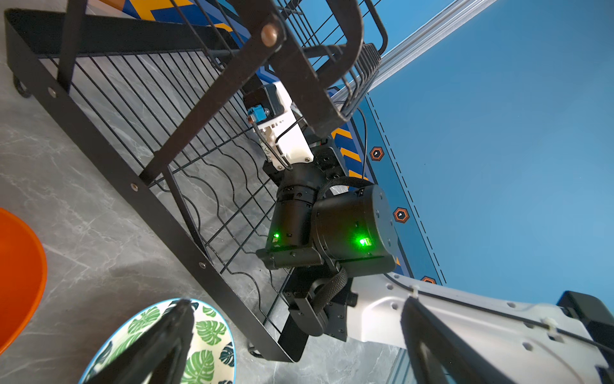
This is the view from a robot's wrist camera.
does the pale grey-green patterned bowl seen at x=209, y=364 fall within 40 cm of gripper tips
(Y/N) Y
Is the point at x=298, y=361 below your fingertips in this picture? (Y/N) Y
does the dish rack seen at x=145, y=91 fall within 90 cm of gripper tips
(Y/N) Y
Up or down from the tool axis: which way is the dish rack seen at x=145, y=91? up
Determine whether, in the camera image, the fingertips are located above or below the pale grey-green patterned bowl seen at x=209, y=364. above
